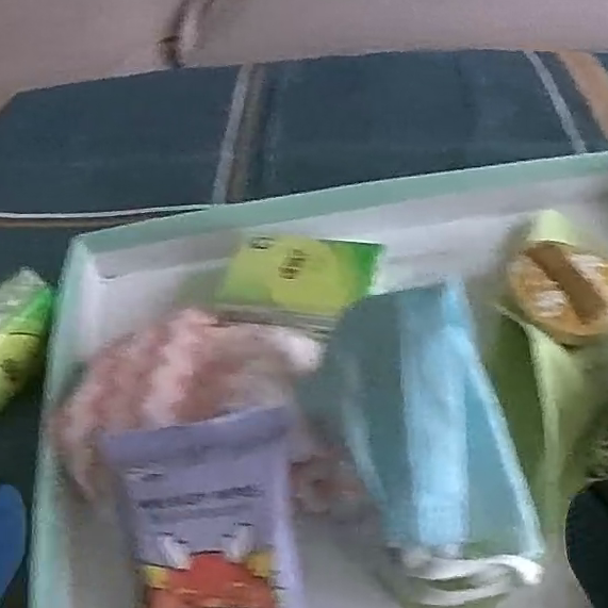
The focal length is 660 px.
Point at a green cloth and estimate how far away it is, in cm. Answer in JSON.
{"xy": [560, 403], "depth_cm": 21.6}
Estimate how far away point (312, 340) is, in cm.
24.9
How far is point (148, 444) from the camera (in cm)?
20.7
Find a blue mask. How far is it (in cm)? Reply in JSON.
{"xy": [427, 445], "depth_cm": 17.8}
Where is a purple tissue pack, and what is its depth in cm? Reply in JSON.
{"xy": [209, 561], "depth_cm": 19.0}
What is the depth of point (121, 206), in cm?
34.8
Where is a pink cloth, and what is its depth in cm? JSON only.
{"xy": [170, 379], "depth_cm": 23.3}
